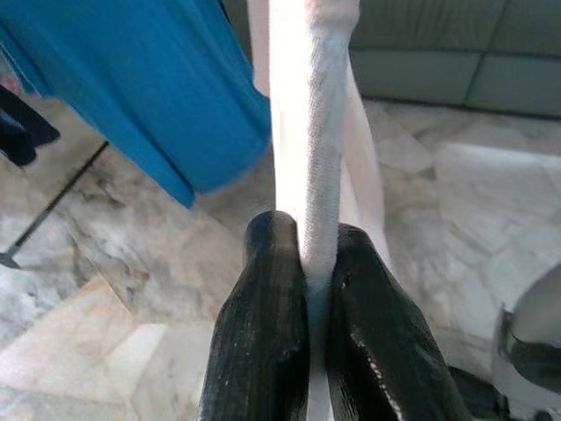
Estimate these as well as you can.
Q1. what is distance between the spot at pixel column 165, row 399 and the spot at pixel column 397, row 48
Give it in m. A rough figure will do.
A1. It comes to 1.05 m.

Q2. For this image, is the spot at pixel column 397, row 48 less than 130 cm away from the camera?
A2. Yes.

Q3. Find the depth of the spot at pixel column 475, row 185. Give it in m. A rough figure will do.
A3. It's about 0.96 m away.

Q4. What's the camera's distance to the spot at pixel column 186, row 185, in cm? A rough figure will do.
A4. It's 98 cm away.

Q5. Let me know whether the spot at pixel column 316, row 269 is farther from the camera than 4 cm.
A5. Yes.

